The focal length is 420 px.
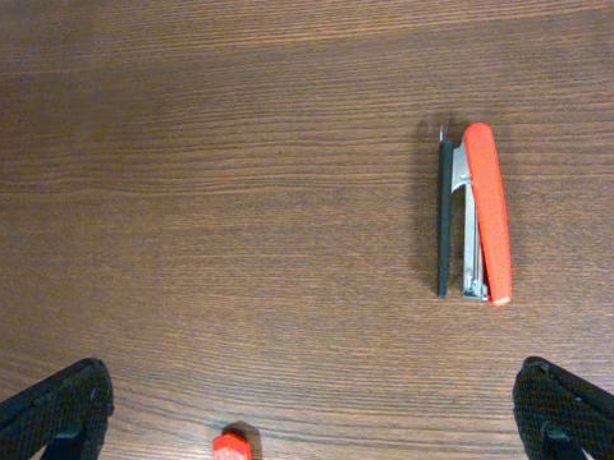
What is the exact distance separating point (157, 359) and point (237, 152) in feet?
0.51

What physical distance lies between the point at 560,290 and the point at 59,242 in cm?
35.0

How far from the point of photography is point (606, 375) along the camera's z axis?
226mm

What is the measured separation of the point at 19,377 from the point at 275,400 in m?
0.20

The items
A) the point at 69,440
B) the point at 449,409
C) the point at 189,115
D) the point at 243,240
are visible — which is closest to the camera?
the point at 69,440

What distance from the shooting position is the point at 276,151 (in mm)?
287

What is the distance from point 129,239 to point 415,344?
214 millimetres

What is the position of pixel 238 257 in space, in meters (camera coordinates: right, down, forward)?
(-0.047, 0.019, 0.286)

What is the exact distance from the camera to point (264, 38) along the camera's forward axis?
0.30m

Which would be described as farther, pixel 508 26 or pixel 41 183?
pixel 41 183

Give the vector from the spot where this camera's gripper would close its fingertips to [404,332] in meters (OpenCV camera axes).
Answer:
(0.059, 0.029, 0.159)

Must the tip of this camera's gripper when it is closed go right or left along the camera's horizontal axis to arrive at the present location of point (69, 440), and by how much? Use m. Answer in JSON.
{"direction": "left", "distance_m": 0.048}

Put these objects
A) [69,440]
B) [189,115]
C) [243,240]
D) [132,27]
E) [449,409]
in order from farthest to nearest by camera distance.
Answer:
1. [132,27]
2. [189,115]
3. [243,240]
4. [449,409]
5. [69,440]

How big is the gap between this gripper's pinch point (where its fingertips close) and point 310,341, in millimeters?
177

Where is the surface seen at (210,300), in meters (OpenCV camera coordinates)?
(-0.066, 0.049, 0.288)

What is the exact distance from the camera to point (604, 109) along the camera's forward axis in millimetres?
240

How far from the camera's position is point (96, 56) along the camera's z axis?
13.09 inches

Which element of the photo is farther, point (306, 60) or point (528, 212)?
point (306, 60)

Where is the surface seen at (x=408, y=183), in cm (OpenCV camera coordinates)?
(6.5, -3.0, 26.3)

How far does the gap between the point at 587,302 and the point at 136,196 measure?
12.00 inches

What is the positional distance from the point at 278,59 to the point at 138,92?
112 millimetres

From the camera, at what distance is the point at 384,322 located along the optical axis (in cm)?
25.8

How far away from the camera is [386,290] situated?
0.26 m

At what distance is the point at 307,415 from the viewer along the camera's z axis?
26.4 centimetres

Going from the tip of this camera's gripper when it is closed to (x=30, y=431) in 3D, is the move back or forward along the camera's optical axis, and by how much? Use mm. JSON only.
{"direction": "back", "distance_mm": 25}

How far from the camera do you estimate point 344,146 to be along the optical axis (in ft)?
0.91

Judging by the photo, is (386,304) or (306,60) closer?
(386,304)
